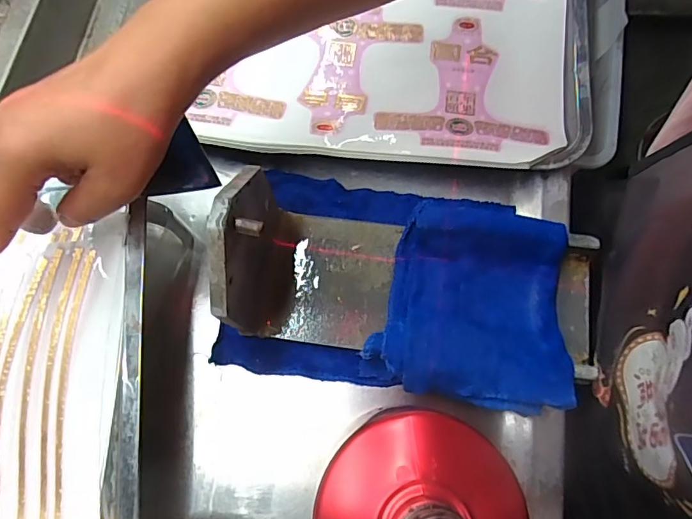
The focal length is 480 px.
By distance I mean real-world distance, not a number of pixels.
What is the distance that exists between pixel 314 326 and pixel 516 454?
0.17 metres

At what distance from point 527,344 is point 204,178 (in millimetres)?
232

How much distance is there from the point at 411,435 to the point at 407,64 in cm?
33.8

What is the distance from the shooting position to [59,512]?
28.6 cm

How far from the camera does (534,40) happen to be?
42.5 cm

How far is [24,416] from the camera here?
0.30 metres

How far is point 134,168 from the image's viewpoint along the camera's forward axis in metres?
0.25

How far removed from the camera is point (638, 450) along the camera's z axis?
0.30m

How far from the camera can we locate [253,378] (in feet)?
1.16

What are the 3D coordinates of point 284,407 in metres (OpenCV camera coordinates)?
(-0.045, 0.109, 0.351)

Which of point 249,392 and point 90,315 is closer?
point 90,315

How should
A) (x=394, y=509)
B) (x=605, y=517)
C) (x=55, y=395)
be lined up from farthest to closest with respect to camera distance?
(x=605, y=517), (x=55, y=395), (x=394, y=509)

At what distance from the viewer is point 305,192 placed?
0.39m

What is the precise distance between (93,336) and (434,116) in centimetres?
30.3

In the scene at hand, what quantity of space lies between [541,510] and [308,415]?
170 mm

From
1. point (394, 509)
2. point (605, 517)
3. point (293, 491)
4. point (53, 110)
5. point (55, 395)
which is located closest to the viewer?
point (394, 509)

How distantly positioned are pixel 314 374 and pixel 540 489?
0.567ft

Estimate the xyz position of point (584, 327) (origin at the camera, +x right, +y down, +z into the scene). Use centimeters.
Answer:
(17.1, 4.9, 34.2)

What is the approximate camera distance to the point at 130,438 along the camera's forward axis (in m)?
0.28

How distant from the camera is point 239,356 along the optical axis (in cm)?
35.4

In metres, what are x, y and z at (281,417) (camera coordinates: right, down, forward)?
(-0.048, 0.116, 0.350)

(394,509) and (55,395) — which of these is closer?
(394,509)
